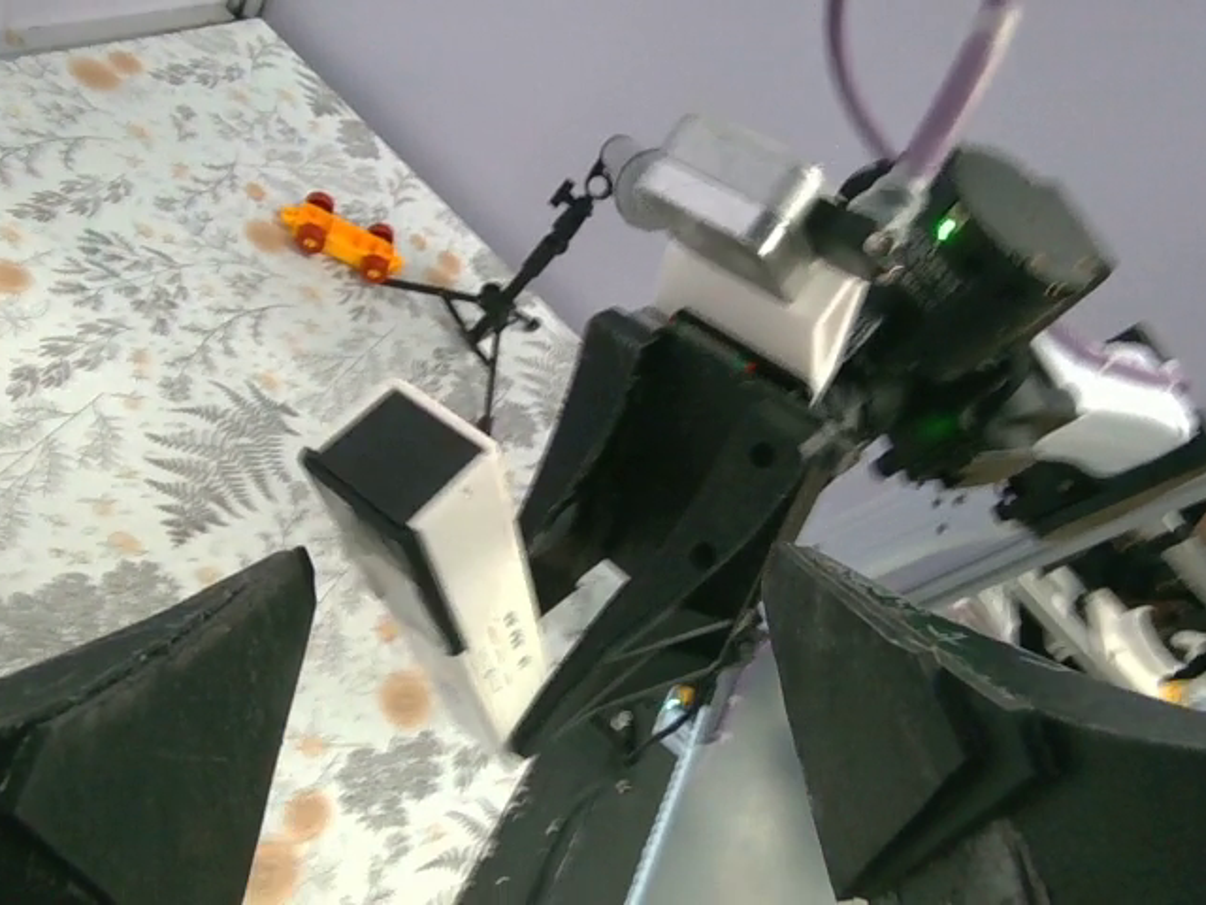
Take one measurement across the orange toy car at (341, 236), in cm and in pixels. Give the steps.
True size ≈ 11.9 cm
Opposite edges: (284, 208), (402, 267)
Apparent size = √((402 − 284)² + (267 − 208)²) = 132 px
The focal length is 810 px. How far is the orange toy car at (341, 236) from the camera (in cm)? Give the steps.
Distance from the camera = focal length × true size ÷ apparent size = 810 × 11.9 ÷ 132 = 73.0 cm
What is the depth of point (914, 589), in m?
0.957
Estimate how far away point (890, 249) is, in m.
0.193
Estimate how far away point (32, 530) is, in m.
0.498
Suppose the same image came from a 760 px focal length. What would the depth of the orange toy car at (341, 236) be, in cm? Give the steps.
Distance from the camera = focal length × true size ÷ apparent size = 760 × 11.9 ÷ 132 = 68.5 cm
